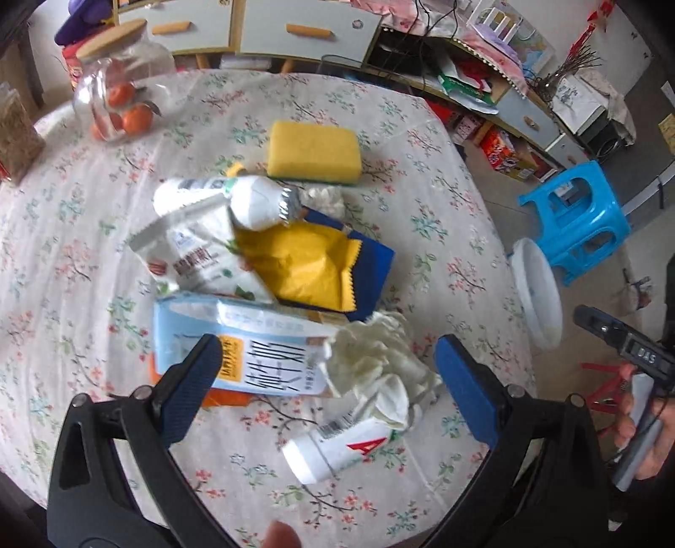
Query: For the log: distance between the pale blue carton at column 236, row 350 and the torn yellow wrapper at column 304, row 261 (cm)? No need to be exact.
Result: 7 cm
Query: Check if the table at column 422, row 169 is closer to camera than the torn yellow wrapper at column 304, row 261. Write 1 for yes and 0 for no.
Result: 0
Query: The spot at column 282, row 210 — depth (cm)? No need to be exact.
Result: 15 cm
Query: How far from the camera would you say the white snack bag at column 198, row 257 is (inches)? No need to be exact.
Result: 6 in
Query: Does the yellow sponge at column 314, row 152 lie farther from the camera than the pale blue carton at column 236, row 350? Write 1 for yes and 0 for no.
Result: 1
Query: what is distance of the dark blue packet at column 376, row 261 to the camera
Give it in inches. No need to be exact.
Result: 8 in
